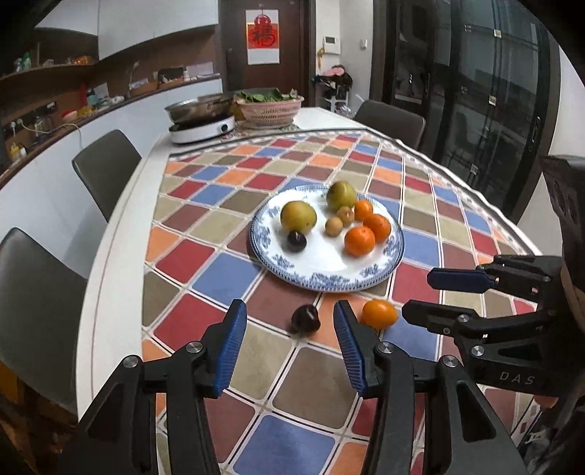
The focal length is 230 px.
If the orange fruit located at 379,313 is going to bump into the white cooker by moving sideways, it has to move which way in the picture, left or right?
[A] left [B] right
A

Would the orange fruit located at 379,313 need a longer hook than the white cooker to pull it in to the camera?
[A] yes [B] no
B

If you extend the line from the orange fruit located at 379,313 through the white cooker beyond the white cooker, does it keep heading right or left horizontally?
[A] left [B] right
A

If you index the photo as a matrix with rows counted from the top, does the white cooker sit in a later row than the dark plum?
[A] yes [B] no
B

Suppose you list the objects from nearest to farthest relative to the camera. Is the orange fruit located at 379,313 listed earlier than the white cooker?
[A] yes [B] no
A

